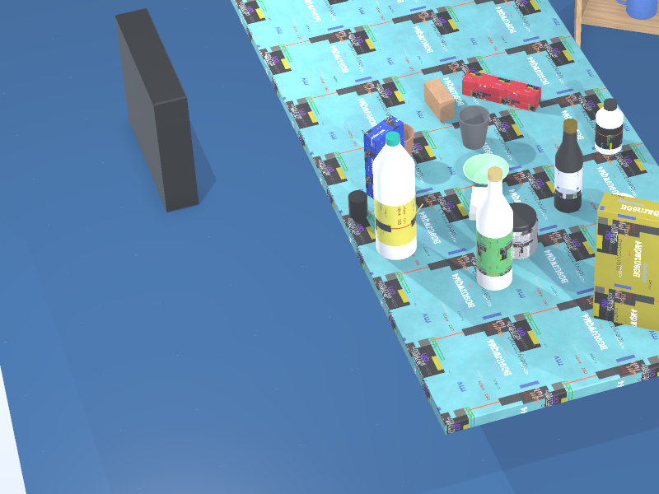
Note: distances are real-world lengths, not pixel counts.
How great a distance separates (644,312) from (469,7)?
3.792ft

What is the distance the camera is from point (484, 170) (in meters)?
5.17

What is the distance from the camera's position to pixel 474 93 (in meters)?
5.36

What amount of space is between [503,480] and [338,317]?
0.70m

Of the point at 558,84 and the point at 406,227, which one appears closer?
the point at 406,227

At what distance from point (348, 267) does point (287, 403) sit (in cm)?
50.9

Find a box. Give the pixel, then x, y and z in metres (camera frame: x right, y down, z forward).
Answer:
[439,100], at (0.250, -0.334, 5.280)

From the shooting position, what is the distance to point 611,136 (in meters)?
5.16

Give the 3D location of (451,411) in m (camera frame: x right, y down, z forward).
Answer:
(0.243, 0.329, 4.649)

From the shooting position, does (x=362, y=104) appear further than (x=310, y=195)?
No

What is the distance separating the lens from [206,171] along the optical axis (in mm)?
6444

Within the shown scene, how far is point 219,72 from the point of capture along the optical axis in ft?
22.19

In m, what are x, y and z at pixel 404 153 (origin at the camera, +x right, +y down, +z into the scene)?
(0.155, -0.194, 4.821)

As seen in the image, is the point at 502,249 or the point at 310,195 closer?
the point at 502,249

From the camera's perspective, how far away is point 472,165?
5177 millimetres

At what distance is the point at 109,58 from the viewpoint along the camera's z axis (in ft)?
22.43

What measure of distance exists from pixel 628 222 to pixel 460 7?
117.2cm

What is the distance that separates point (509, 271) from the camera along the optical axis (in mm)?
4880
